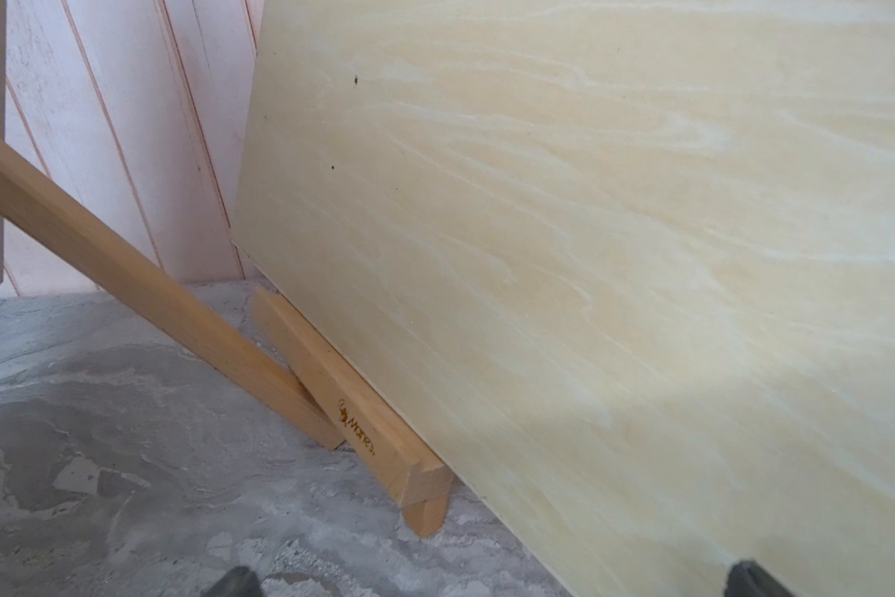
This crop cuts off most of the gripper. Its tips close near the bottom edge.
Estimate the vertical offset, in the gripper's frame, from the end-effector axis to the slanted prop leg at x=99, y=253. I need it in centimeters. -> 2.3 up
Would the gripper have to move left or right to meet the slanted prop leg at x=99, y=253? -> left
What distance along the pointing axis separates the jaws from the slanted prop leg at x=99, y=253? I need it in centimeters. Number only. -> 12.1
